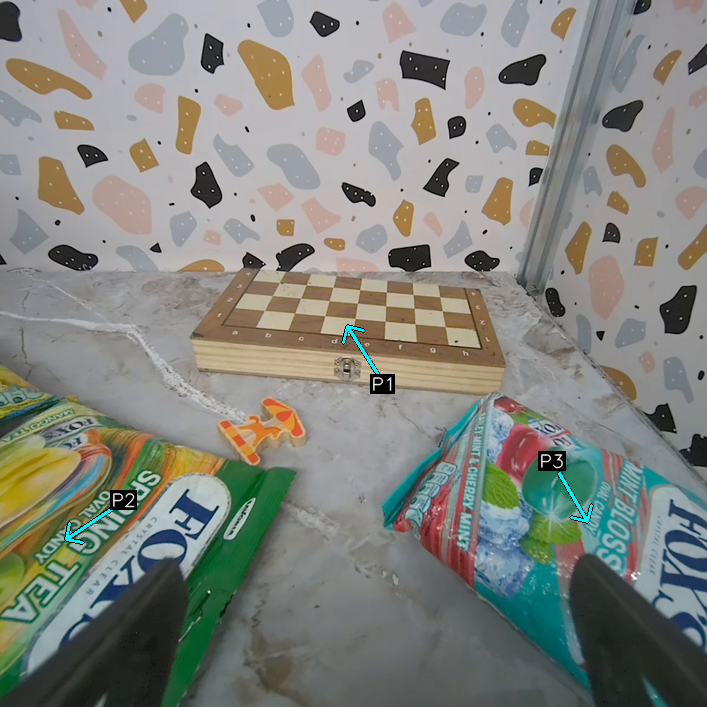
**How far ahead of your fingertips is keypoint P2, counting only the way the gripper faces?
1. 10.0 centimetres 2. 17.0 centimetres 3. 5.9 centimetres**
3

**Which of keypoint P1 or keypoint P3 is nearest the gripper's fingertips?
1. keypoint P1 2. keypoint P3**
2

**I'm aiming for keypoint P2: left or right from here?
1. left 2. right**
1

